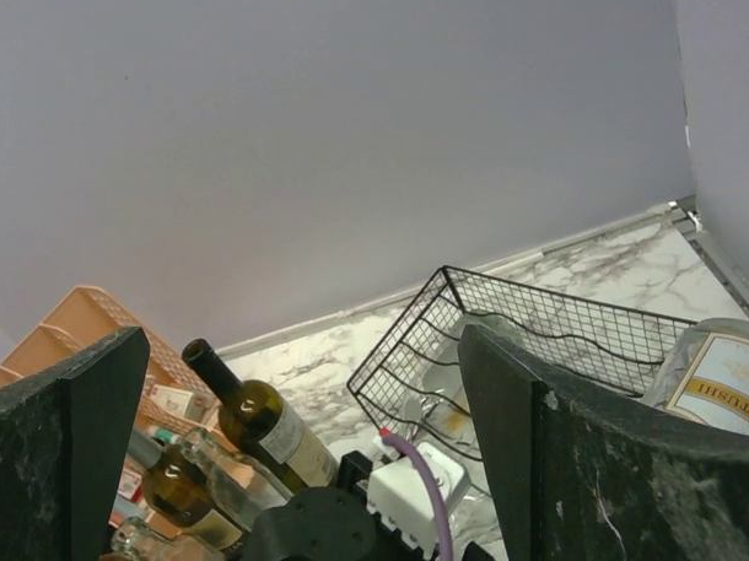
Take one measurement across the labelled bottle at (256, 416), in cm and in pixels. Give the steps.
Actual size: about 7.0 cm
Edges: (232, 441), (279, 394)
Size in pixels = sqrt((279 - 232)^2 + (441 - 394)^2) = 66 px
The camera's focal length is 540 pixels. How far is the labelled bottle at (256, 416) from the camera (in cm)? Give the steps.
Depth = focal length * actual size / size in pixels = 540 * 7.0 / 66 = 57.3 cm
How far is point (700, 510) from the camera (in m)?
0.057
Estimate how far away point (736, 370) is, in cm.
36.7
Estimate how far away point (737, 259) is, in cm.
67.8
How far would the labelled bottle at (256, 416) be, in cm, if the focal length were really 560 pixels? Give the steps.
Depth = focal length * actual size / size in pixels = 560 * 7.0 / 66 = 59.4 cm
